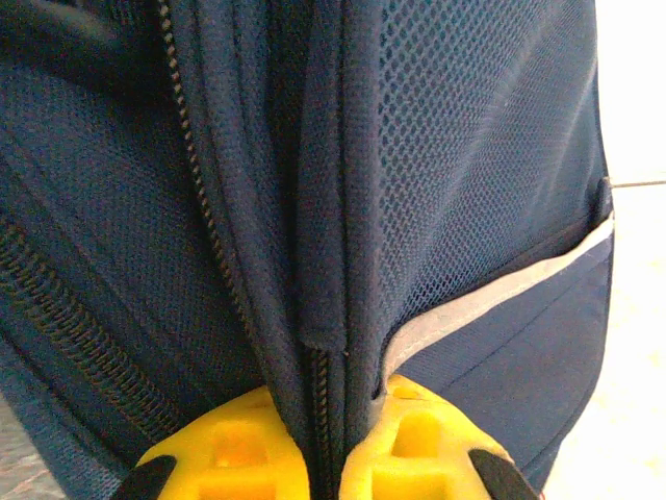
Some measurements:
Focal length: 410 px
Q: Which is closer to the camera if you compare the point at (260, 105) and the point at (157, 434)?
A: the point at (260, 105)
Q: From where this photo was taken, how far away is the point at (398, 422) (m)?
A: ~0.071 m
Q: How far apart, point to point, are the point at (260, 105) and the point at (92, 294) (m)?
A: ~0.046 m
